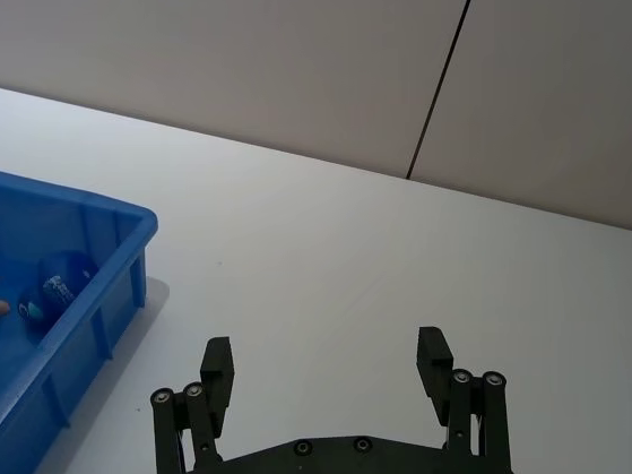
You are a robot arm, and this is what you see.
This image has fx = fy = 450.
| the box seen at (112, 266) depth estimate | 25.2 cm |
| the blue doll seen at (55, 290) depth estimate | 27.1 cm |
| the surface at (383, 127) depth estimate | 51.9 cm |
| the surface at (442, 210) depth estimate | 50.2 cm |
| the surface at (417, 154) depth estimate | 53.5 cm |
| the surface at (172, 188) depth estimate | 44.3 cm |
